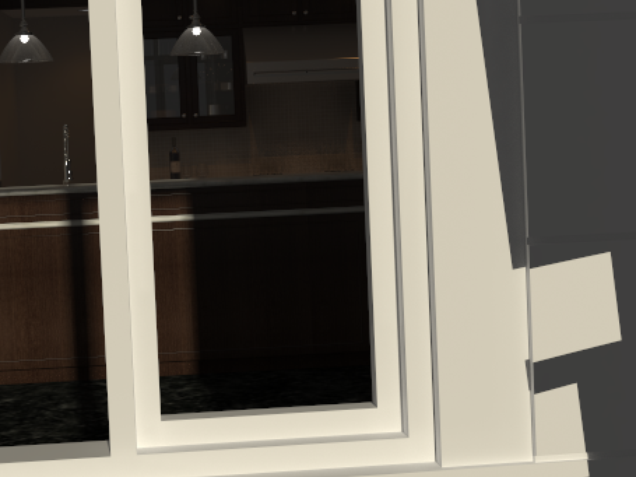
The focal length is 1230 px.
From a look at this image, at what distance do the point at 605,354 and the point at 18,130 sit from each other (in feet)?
36.4

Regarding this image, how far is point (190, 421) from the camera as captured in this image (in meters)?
3.11

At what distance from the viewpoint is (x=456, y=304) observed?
3.05 metres

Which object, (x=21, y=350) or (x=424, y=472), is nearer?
(x=424, y=472)

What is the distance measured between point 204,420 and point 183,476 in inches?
5.8

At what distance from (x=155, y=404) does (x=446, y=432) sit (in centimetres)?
72

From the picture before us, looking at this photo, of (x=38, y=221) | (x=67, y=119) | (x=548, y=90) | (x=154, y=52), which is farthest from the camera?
(x=67, y=119)

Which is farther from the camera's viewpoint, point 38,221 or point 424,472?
point 38,221

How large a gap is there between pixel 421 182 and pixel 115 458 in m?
1.01

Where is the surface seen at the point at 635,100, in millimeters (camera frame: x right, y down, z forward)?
(767, -338, 3049)

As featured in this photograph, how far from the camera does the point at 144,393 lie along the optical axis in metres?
3.08

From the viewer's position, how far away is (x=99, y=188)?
9.69ft

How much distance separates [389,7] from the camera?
304cm

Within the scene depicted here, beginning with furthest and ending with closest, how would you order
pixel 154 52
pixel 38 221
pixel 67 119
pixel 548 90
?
pixel 67 119 > pixel 154 52 > pixel 38 221 > pixel 548 90

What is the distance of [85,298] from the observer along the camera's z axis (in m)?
6.81

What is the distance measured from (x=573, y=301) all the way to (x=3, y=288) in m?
4.37

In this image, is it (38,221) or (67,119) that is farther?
(67,119)

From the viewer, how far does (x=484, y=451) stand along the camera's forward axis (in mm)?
3102

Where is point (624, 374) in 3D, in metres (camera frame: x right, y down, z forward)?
(0.74, 0.33, 3.11)

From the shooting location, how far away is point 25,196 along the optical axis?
6.71 meters

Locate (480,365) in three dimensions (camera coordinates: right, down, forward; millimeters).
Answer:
(392, 308, 3079)

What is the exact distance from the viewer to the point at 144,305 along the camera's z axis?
3.06 metres

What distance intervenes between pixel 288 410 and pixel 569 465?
2.29 ft
